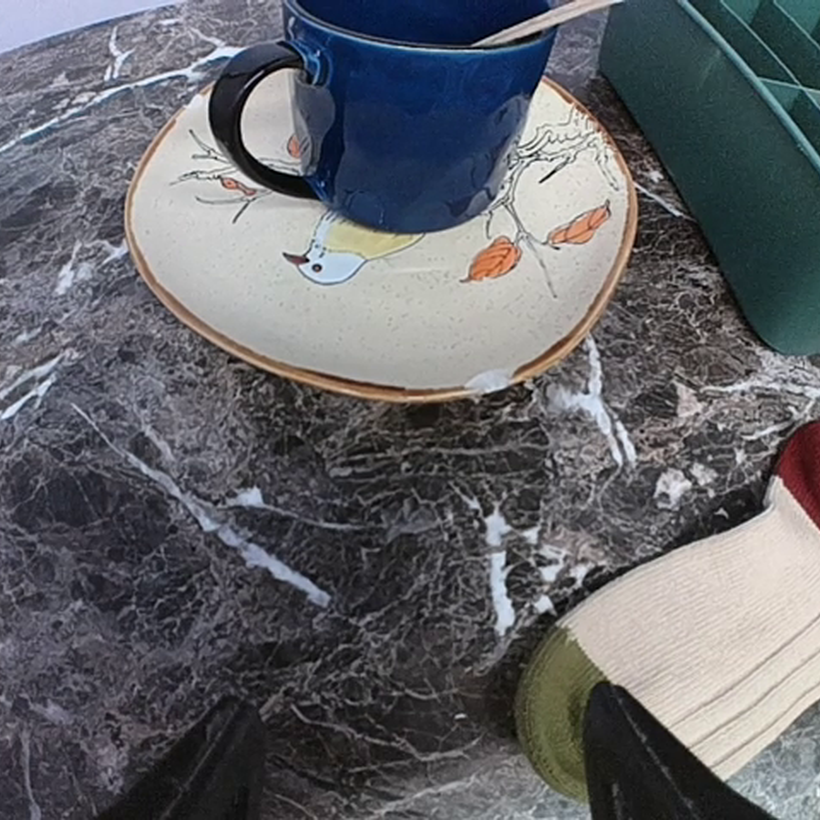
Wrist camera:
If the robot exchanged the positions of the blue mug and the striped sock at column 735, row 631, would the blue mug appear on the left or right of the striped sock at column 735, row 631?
right
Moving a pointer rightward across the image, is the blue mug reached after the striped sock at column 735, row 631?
no
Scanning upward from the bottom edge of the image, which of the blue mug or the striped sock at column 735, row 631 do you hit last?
the blue mug
